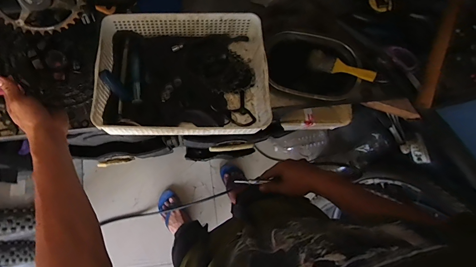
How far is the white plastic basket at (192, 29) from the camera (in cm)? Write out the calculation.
Edges: (94, 73), (268, 73)
Actual size across the view ≈ 35.6 cm
Apparent size = 268 - 94 = 174 px
Focal length ≈ 300 px
Distance from the camera = focal length · actual size / apparent size = 300 · 35.6 / 174 = 61.4 cm
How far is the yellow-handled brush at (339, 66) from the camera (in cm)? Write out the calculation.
Edges: (308, 58), (377, 75)
Actual size across the view ≈ 15.7 cm
Apparent size = √((377 - 308)² + (75 - 58)²) = 71 px
Distance from the camera = focal length · actual size / apparent size = 300 · 15.7 / 71 = 66.3 cm
